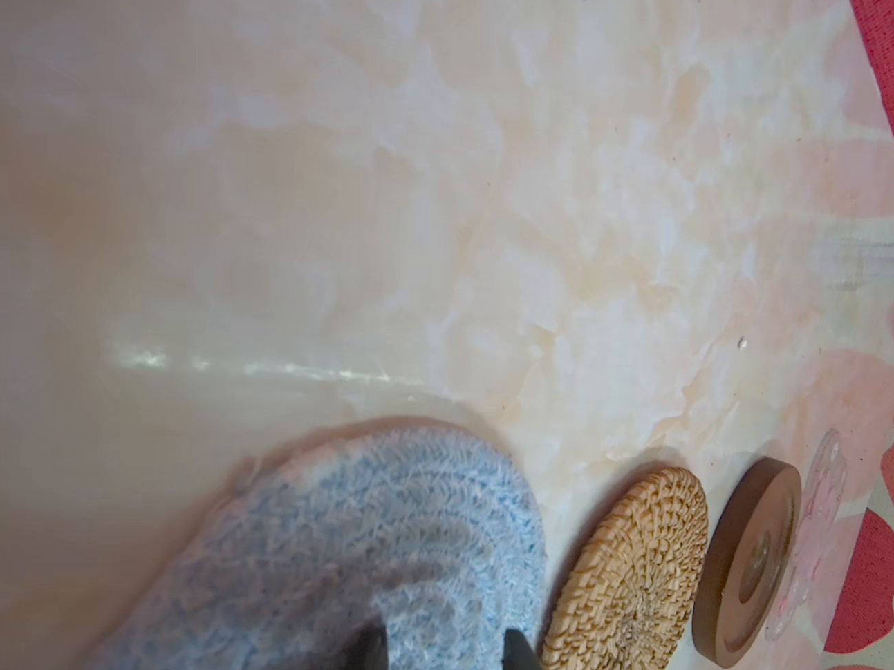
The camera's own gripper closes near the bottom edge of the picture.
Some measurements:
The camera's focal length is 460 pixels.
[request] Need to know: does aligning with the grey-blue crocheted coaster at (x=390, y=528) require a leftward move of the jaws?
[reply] Yes
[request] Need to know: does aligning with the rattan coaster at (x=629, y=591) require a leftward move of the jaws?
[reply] No
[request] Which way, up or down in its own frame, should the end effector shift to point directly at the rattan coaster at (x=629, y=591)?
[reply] Down
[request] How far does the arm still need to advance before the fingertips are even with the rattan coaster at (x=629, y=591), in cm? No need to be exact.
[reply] 6 centimeters
